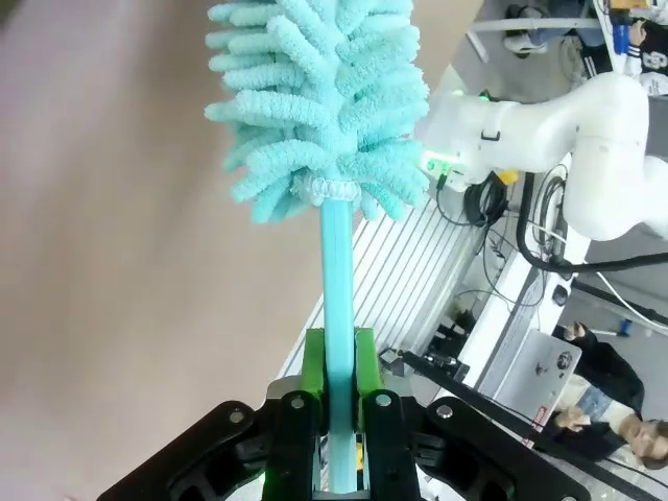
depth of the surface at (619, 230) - 43 cm
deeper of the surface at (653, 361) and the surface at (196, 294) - the surface at (653, 361)
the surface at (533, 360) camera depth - 98 cm
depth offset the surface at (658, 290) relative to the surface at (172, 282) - 149 cm
